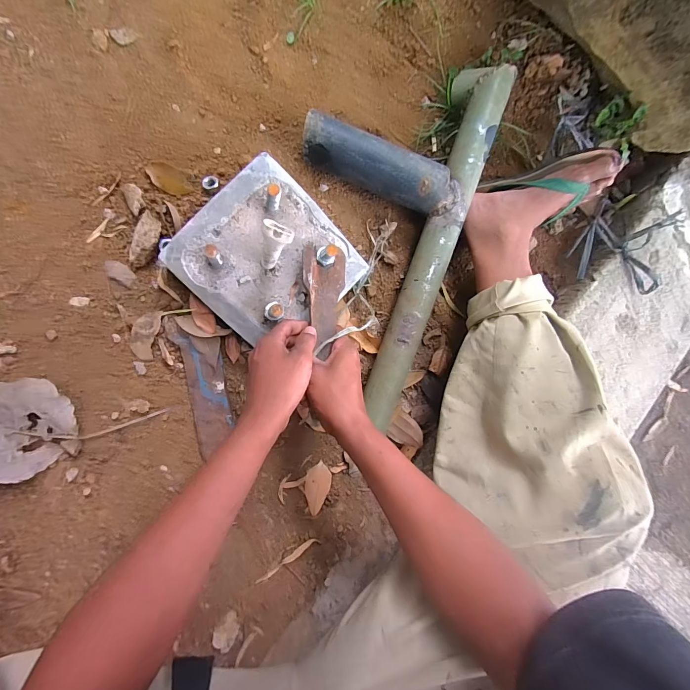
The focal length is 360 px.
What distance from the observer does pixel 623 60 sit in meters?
0.535

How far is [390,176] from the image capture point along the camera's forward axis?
525 mm

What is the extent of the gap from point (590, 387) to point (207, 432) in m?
0.505

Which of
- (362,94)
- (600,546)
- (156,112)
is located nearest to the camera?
(600,546)

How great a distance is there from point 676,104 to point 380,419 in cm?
65.5

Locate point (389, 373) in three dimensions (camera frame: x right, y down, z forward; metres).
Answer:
(0.067, 0.044, 0.547)

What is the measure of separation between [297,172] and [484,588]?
1.922ft

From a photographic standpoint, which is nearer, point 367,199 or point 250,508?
point 250,508

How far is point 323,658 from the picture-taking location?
37.5 centimetres

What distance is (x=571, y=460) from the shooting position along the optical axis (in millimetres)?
408

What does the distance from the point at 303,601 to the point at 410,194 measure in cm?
62.2

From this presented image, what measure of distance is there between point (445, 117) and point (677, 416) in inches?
29.89

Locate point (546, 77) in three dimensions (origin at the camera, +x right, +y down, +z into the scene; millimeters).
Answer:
(339, -451, 605)

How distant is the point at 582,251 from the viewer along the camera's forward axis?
24.13 inches

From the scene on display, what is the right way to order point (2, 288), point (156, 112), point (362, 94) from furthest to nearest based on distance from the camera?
point (362, 94)
point (156, 112)
point (2, 288)

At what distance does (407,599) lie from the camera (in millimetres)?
379

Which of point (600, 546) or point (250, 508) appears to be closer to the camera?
point (600, 546)

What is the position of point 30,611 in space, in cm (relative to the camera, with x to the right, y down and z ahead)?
(-38.9, 33.0, 44.5)

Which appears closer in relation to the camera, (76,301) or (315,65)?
(76,301)

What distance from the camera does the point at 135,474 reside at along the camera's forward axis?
0.484 meters

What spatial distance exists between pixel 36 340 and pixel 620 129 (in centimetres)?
98.0

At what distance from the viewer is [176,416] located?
0.511 meters

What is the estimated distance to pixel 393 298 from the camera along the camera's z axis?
0.593 m
